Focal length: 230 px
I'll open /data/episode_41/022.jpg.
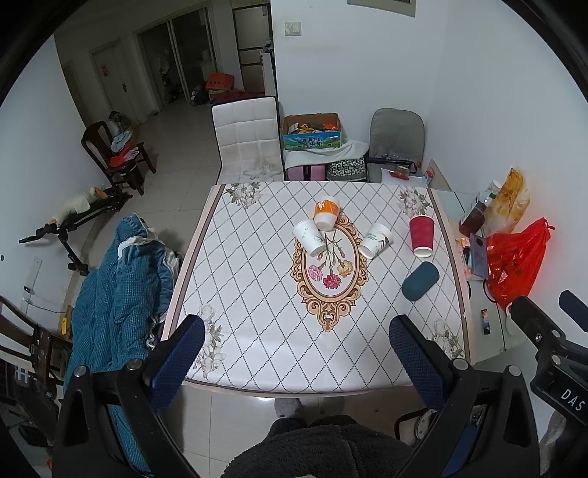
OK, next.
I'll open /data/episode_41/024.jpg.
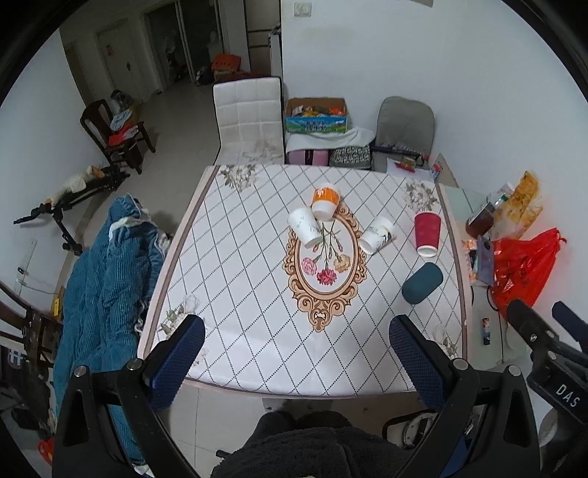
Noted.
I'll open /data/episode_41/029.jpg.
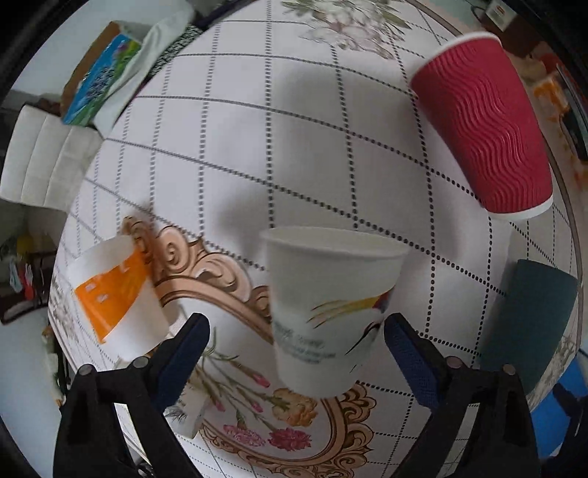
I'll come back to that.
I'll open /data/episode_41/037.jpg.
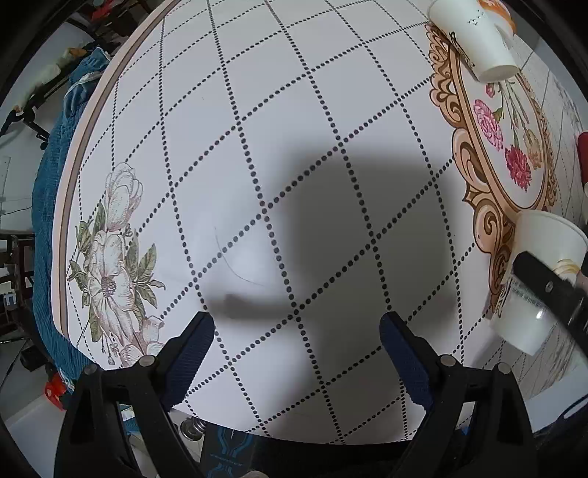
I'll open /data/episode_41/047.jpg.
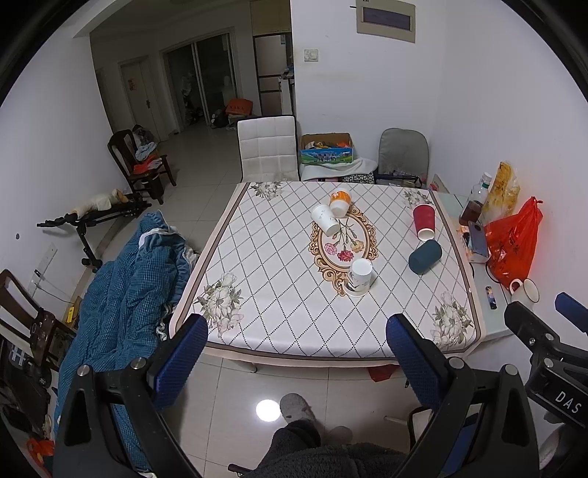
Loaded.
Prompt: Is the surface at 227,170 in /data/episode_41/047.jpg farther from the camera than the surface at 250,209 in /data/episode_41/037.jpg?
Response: Yes.

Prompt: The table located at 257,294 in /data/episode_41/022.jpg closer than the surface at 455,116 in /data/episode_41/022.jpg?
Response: Yes.

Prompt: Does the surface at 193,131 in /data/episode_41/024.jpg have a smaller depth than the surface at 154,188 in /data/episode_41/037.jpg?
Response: No.

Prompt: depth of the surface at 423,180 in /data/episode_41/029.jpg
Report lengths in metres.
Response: 0.14

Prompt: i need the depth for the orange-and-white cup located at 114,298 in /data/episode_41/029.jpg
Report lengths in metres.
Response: 0.12

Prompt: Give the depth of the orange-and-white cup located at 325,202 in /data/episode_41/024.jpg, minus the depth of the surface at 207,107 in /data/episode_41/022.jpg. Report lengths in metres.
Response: -2.57

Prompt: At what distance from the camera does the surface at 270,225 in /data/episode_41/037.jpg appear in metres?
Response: 0.17

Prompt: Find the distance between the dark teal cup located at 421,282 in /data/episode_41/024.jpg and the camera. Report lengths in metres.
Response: 0.48

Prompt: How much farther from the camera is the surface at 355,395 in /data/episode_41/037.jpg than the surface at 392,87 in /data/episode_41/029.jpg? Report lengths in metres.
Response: 0.03

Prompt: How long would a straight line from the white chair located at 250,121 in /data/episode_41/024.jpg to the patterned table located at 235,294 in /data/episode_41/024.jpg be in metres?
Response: 1.09

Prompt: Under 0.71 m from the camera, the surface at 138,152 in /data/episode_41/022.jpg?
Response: No.

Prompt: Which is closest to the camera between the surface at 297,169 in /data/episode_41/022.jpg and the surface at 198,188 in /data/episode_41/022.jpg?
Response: surface at 297,169 in /data/episode_41/022.jpg

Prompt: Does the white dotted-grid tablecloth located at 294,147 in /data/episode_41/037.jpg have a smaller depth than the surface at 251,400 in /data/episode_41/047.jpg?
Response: Yes.

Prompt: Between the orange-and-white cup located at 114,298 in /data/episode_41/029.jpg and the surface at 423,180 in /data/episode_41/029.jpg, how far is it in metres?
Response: 0.24

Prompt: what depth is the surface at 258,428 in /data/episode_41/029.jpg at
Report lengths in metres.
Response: 0.18

